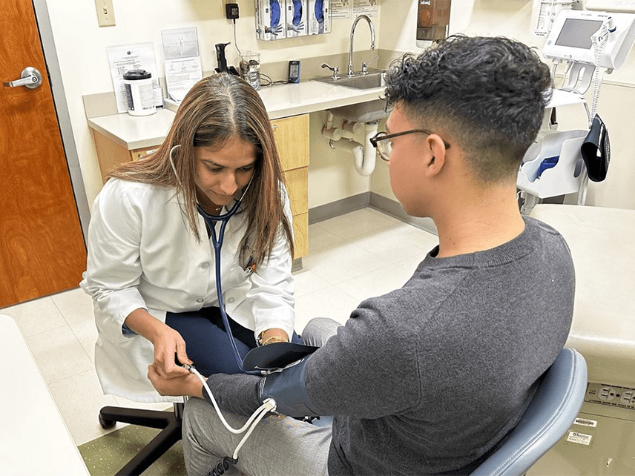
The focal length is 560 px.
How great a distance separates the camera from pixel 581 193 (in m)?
2.15

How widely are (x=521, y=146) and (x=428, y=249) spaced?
2269 millimetres

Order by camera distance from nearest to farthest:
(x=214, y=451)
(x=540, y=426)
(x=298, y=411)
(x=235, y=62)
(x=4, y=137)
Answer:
(x=540, y=426) < (x=298, y=411) < (x=214, y=451) < (x=4, y=137) < (x=235, y=62)

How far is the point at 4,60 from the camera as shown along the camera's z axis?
2.16 m

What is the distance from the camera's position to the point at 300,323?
7.77ft

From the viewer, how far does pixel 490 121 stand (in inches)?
29.6

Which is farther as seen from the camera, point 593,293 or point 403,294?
point 593,293

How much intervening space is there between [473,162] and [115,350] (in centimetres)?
104

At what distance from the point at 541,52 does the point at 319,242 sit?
146cm

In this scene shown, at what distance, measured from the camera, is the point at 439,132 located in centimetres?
78

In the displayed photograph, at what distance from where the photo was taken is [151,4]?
2.41 metres

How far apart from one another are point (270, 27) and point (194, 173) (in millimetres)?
1750

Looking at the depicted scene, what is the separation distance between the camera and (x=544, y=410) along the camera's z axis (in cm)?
74

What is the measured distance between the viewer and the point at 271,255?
1500 millimetres

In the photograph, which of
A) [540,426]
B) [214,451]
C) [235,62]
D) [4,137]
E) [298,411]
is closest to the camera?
[540,426]

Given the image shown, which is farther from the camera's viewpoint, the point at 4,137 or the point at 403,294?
the point at 4,137

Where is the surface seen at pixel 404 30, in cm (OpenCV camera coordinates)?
(48, -115, 307)

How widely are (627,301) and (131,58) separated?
211 cm

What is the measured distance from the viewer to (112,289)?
1.33m

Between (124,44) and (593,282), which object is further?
(124,44)

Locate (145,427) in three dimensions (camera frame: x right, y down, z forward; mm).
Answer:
(-561, 619, 1826)

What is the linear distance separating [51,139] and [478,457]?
2169 mm

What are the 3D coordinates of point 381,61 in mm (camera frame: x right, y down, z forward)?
(377, -1040, 3272)
